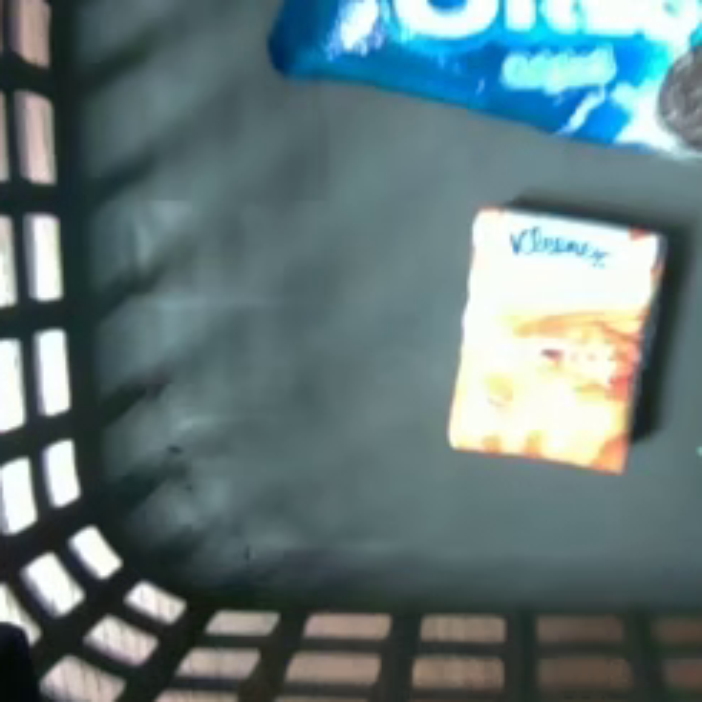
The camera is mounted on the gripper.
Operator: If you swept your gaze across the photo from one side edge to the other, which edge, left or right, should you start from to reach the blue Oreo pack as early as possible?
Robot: right
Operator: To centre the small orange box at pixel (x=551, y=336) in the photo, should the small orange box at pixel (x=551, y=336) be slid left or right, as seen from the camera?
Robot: left
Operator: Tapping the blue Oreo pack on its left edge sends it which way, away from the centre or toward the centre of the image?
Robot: away from the centre
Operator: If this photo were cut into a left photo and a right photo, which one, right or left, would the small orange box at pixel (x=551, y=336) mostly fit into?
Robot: right
